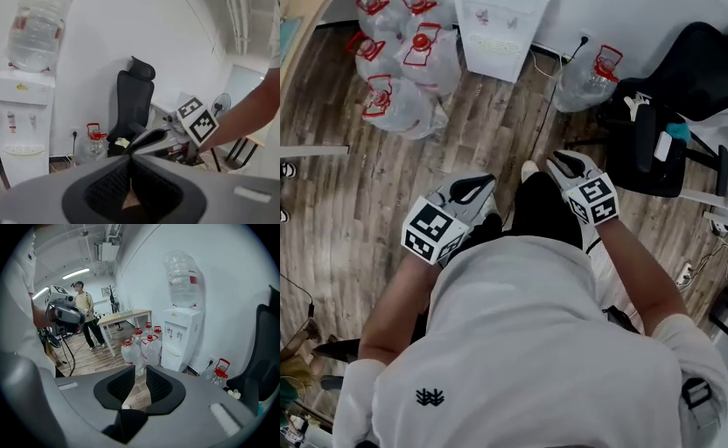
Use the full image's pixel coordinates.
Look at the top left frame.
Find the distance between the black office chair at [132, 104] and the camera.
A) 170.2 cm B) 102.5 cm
B)

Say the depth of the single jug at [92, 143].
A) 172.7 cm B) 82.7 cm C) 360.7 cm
B)

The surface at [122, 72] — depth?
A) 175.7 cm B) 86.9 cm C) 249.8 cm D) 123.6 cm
B)

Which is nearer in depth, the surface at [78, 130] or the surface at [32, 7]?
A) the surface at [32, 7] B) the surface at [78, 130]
A)

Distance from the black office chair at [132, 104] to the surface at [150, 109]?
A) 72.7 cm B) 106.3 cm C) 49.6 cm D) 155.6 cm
C)

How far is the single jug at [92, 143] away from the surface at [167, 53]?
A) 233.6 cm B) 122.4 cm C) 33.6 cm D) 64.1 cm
B)

